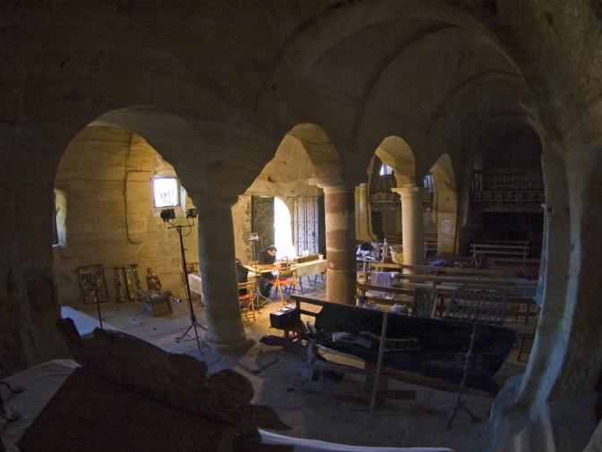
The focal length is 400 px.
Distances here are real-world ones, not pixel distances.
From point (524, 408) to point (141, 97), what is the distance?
17.0 feet

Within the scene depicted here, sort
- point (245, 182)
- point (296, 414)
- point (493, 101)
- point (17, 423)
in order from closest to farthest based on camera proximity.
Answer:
point (17, 423)
point (296, 414)
point (245, 182)
point (493, 101)

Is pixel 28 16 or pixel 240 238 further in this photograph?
pixel 240 238

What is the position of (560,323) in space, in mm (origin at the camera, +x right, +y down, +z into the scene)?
(2384, 895, 3796)

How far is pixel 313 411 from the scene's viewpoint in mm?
5005

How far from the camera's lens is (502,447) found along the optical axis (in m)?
3.31

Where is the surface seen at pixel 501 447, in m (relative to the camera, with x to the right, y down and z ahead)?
(1.63, 1.80, 3.34)

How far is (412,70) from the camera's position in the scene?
872 centimetres

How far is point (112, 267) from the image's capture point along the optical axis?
11069 millimetres

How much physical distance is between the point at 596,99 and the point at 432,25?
5.48 meters

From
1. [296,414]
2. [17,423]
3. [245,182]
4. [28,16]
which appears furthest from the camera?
[245,182]

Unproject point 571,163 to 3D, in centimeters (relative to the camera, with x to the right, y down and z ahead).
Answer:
(226, -53, 345)

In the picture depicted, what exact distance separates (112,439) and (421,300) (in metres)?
6.72

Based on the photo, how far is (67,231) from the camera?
10.4m

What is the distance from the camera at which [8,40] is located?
3.61 meters

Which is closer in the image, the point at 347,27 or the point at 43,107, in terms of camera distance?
the point at 43,107

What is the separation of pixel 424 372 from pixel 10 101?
5.30 meters

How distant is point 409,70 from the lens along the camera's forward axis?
867 centimetres

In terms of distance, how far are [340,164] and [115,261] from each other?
7071 millimetres

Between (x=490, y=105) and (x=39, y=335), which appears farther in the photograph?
(x=490, y=105)

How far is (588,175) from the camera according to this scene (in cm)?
323

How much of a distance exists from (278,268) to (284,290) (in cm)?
214

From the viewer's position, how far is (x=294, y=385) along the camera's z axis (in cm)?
565
